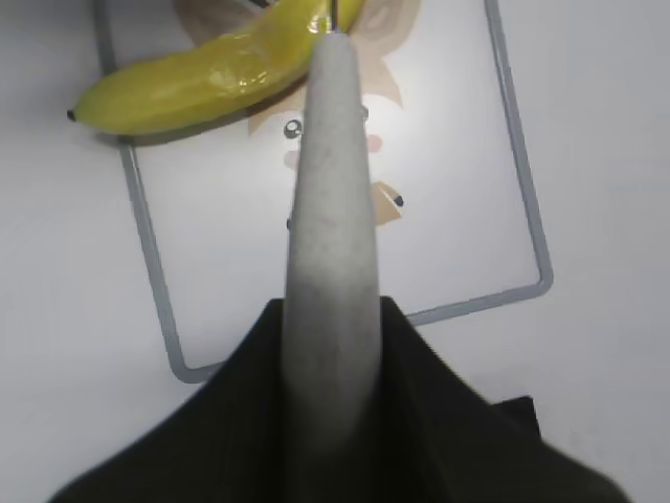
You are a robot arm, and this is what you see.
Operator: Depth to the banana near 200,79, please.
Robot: 25.6 cm.
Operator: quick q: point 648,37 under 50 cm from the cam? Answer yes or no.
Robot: Yes.
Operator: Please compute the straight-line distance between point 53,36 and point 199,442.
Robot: 29.1 cm.
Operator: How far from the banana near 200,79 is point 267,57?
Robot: 3.5 cm.
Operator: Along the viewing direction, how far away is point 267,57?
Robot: 26.0 cm.
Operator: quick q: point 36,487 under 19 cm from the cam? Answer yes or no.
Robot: No.
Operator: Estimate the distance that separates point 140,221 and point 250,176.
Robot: 6.6 cm.
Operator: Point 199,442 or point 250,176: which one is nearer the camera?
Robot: Point 199,442.
